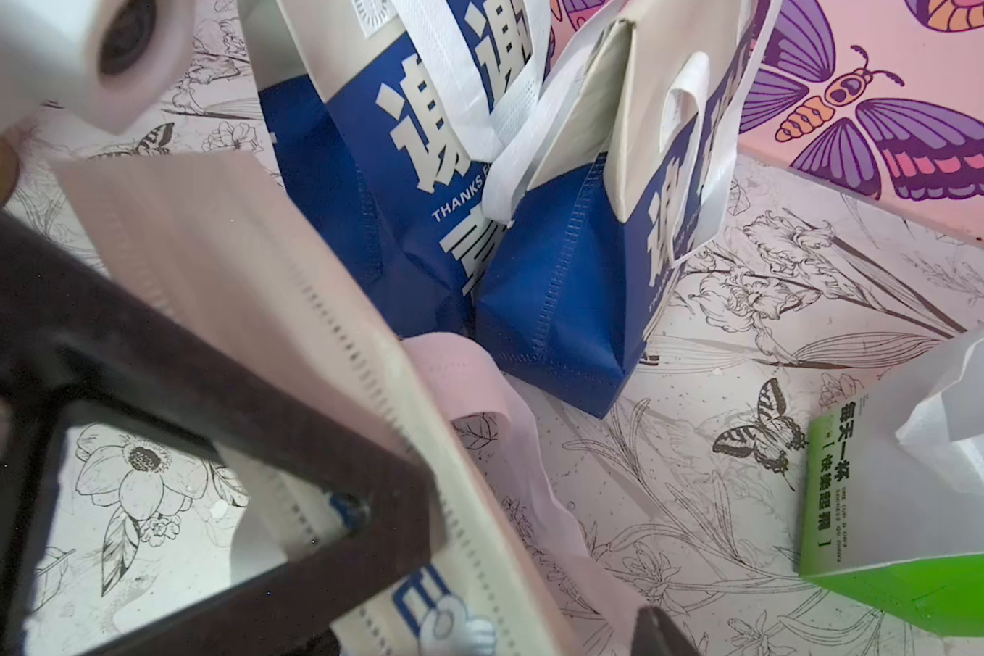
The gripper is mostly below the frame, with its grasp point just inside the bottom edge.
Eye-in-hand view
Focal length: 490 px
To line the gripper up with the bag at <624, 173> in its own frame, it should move 5.5 cm to the right and 6.3 cm up.
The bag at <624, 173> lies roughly 17.1 cm from the fingertips.
